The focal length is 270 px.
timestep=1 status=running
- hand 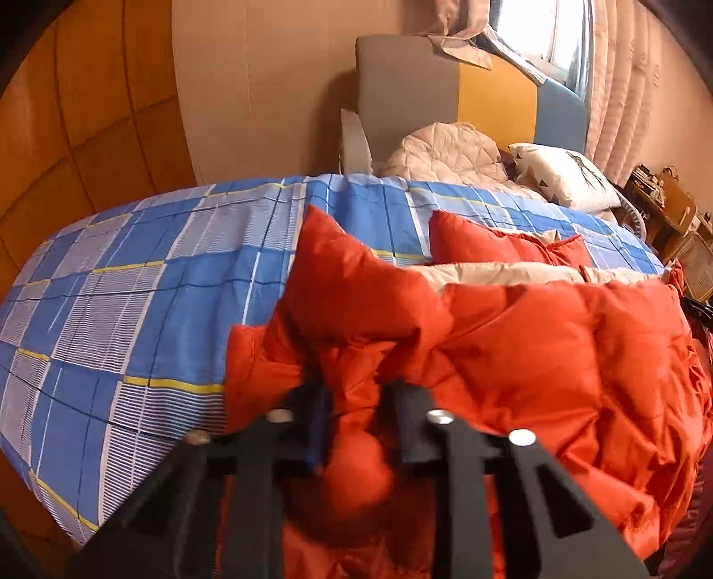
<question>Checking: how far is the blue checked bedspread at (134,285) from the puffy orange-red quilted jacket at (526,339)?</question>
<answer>39.3 centimetres or so.</answer>
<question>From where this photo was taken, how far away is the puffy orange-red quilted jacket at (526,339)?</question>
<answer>I'd say 11.3 centimetres.</answer>
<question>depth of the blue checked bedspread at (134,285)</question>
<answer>Estimated at 26.5 centimetres.</answer>
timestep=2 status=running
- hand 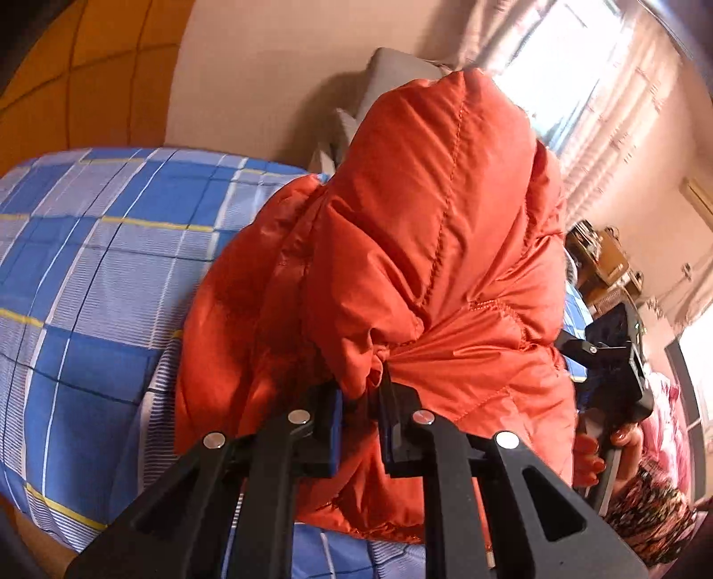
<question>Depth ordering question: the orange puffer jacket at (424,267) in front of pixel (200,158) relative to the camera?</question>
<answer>Yes.</answer>
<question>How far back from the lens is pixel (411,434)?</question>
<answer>7.2 centimetres.</answer>
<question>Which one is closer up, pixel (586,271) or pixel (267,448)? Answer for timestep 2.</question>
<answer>Pixel (267,448) is closer to the camera.</answer>
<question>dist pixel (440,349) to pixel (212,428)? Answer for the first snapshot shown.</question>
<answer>About 17.2 centimetres.</answer>
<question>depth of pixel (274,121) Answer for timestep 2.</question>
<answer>Pixel (274,121) sits about 116.5 centimetres away.</answer>
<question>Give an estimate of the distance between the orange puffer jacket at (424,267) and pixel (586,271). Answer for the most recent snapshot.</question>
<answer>Straight line: 219.5 centimetres.</answer>
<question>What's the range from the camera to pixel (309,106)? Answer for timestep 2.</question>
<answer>Maybe 111.8 centimetres.</answer>
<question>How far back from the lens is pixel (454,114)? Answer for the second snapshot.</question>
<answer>Pixel (454,114) sits about 10.3 centimetres away.</answer>
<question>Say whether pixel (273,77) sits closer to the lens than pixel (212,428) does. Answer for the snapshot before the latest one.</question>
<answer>No.</answer>
